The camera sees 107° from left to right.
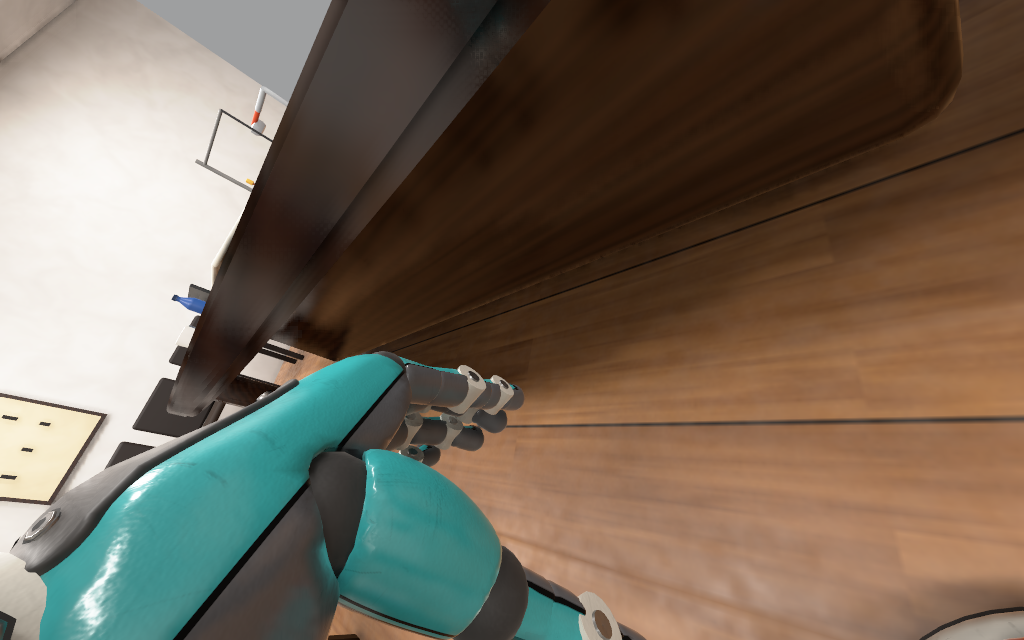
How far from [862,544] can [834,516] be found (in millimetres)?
39

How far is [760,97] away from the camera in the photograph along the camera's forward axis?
565mm

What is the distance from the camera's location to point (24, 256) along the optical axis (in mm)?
3563

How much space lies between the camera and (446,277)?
1.218 m

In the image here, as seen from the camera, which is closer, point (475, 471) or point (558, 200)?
point (558, 200)

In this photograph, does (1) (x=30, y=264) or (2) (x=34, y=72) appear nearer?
(1) (x=30, y=264)

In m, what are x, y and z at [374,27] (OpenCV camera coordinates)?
(-0.053, -0.113, 0.146)

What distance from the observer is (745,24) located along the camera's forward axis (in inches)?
19.25

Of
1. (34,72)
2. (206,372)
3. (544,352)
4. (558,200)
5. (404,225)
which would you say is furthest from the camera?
(34,72)

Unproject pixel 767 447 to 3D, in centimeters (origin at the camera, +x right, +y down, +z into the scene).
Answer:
(42.4, 21.2, 62.6)

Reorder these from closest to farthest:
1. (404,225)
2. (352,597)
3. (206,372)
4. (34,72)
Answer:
(352,597) < (206,372) < (404,225) < (34,72)

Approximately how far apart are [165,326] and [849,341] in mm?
5572

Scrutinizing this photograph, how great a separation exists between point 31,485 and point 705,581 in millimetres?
5345

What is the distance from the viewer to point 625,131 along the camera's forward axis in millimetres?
652

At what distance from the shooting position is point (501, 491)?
3.398ft

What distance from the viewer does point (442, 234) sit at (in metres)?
1.013

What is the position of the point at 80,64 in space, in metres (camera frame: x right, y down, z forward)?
(-4.707, -2.787, 4.115)

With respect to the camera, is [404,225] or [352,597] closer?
[352,597]

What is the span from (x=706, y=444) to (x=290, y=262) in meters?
0.725

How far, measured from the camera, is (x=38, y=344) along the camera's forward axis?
11.501ft

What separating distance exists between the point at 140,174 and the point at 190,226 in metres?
0.694

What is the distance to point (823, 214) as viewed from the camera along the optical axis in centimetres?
71.0

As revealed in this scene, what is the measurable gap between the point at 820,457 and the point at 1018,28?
0.761 metres
